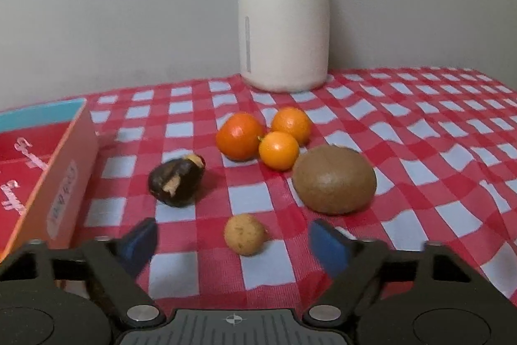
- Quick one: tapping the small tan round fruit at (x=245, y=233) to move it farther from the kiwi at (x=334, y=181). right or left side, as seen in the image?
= right
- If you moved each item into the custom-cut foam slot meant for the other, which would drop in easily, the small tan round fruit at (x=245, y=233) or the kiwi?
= the small tan round fruit
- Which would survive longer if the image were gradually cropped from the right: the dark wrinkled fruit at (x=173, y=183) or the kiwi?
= the dark wrinkled fruit
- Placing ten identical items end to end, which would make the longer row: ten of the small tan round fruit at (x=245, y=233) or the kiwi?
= the kiwi
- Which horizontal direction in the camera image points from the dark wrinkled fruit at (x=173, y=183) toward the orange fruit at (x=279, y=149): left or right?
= right
